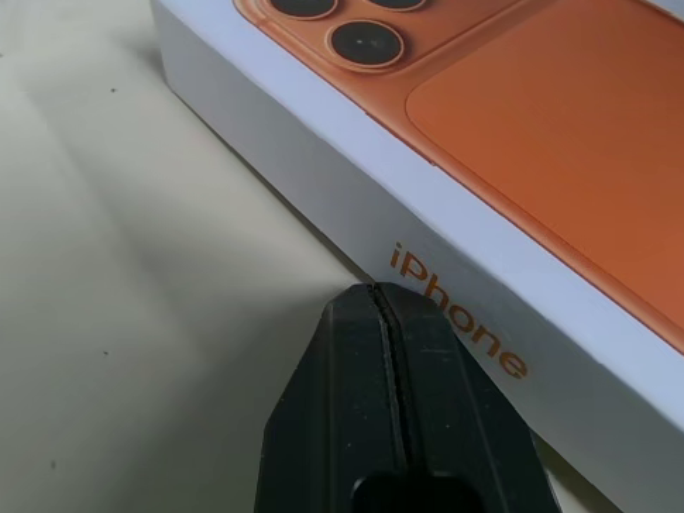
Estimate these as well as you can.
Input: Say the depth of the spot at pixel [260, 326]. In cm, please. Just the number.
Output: 10.3
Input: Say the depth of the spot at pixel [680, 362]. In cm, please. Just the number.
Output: 7.5
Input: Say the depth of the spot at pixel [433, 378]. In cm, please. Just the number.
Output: 6.6
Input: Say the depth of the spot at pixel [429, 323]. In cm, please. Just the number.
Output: 7.5
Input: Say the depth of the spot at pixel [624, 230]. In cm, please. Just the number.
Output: 8.7
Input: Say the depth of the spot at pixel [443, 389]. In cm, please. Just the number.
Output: 6.4
